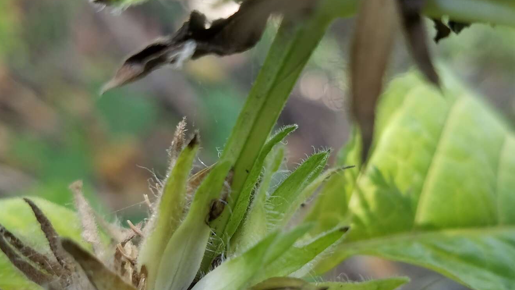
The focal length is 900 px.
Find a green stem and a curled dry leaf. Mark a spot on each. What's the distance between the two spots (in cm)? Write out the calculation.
Green stem: at (275, 94), depth ≈ 8.7 cm
Curled dry leaf: at (199, 41), depth ≈ 8.4 cm
Offset in the image plane ≈ 0.8 cm
Depth offset = 8.7 − 8.4 = 0.3 cm
Distance = √(offset in the image plane² + depth offset²) = √(0.8² + 0.3²) = 0.9 cm
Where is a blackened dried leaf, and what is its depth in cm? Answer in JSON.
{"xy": [372, 46], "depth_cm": 7.7}
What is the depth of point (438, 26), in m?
0.087
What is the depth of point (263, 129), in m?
0.088
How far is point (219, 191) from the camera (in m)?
0.086
